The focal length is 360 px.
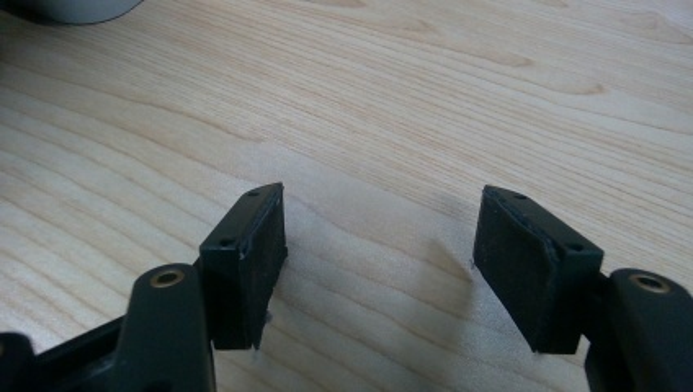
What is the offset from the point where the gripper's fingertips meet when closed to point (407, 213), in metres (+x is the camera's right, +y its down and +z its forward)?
(0.012, -0.001, 0.007)

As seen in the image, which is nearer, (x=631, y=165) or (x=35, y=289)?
(x=35, y=289)

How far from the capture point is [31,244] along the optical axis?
10.2 centimetres

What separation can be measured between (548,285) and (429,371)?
46 millimetres

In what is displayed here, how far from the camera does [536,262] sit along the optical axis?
7.0 cm

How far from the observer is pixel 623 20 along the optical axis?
184 mm

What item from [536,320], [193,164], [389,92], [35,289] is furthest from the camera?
[389,92]

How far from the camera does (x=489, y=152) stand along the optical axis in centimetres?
13.6

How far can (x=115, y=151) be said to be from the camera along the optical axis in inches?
4.72

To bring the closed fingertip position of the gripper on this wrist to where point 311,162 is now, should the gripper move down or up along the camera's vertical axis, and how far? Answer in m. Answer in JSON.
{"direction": "up", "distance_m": 0.018}

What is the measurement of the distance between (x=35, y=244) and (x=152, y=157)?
0.041 metres

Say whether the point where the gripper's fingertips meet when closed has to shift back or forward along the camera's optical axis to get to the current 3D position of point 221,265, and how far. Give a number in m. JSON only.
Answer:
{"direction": "back", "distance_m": 0.047}

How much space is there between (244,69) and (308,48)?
0.030 metres

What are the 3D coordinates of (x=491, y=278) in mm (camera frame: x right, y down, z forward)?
(37, 21, 90)

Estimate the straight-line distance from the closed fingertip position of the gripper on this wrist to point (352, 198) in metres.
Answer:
0.012

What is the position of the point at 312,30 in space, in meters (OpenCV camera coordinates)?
(-0.015, -0.075, 0.160)

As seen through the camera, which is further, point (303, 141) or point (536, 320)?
point (303, 141)

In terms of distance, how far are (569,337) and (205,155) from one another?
11.5 cm

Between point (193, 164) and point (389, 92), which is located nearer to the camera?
point (193, 164)

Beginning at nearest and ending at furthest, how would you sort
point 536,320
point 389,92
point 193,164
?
point 536,320
point 193,164
point 389,92

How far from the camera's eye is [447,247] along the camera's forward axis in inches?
4.54

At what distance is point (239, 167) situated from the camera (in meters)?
0.122

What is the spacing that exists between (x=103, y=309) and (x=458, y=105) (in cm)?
14.1

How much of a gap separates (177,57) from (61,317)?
102 mm

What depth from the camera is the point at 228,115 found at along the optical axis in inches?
5.19

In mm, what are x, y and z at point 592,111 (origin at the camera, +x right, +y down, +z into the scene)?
(106, -36, 152)

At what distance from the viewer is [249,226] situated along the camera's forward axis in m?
0.072
